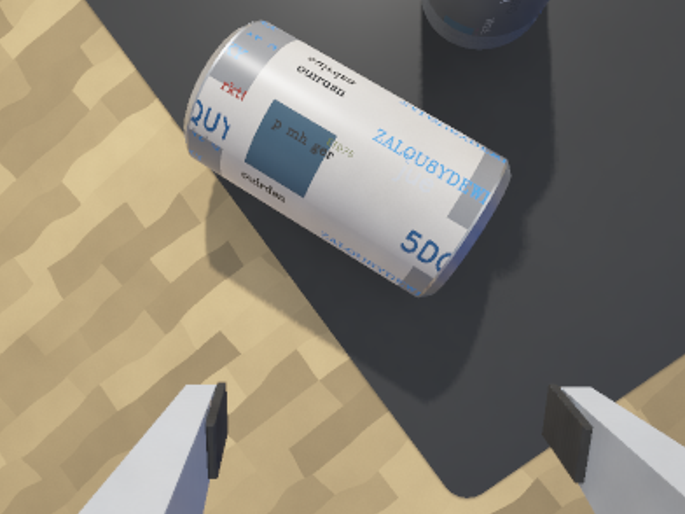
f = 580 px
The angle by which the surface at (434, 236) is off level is 20°.
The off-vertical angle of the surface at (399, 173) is 87°.
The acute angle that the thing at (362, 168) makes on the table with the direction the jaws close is 32°.
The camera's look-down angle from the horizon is 87°.
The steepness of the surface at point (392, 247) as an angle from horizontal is 43°.
